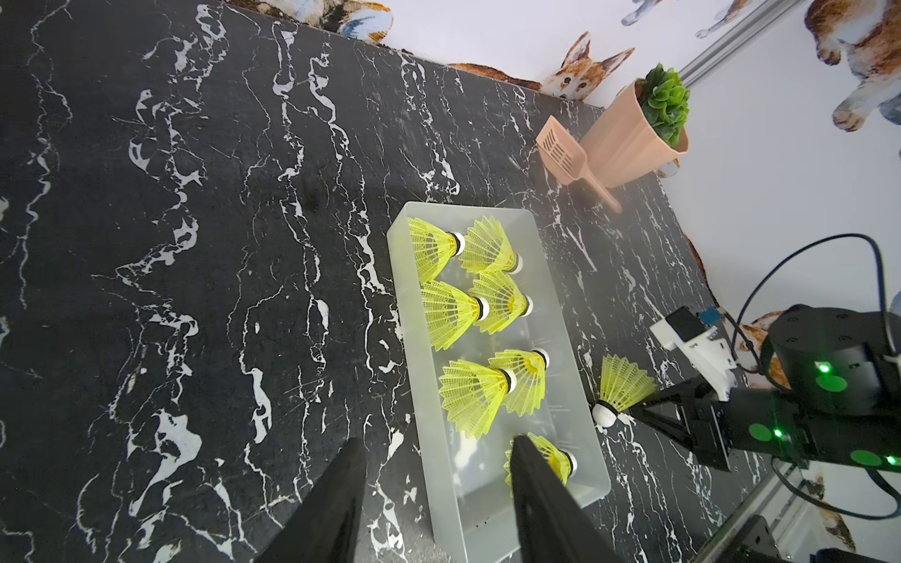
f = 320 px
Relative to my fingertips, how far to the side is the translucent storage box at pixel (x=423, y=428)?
16 millimetres left, roughly.
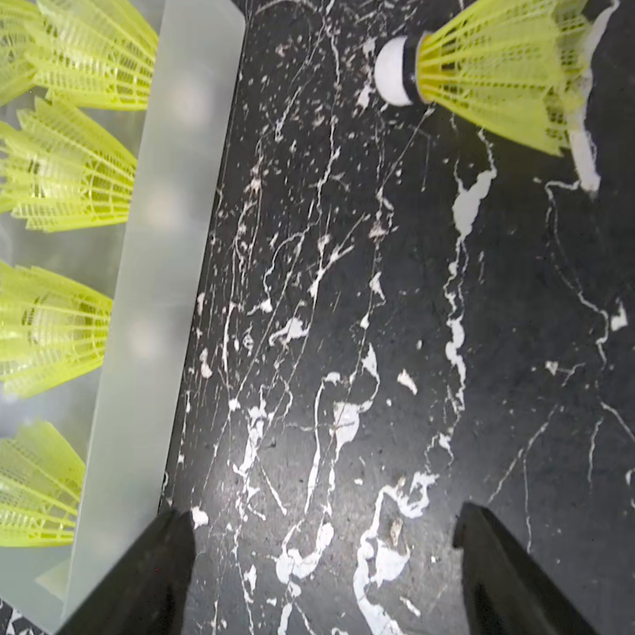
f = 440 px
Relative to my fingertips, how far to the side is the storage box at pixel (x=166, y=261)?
78 millimetres left, roughly.
